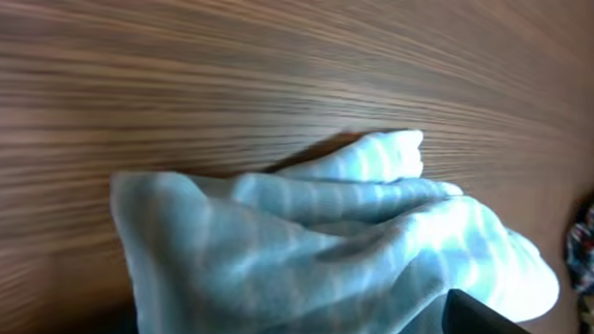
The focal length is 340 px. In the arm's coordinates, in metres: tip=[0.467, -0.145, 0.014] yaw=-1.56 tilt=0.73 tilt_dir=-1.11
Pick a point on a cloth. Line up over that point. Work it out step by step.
Cloth: pixel (298, 264)
Going straight down, the gripper lands at: (306, 305)
Error right in the image: about -0.002 m
Error up in the image: about 0.013 m
Image right, in the arm's axes = (cos(yaw), sin(yaw)) = (cos(-1.56), sin(-1.56)) = (0.011, -1.000)
Image up, in the arm's axes = (-sin(yaw), cos(yaw)) = (1.000, 0.011)
Move = error right * image right + error up * image up = -0.002 * (0.011, -1.000) + 0.013 * (1.000, 0.011) = (0.013, 0.002) m
New position = tip + move = (0.467, -0.145) + (0.013, 0.002) = (0.480, -0.143) m
Length of the move = sqrt(0.013^2 + 0.002^2) = 0.013 m
Lined up already (within 0.02 m)? 0.013 < 0.02, so yes
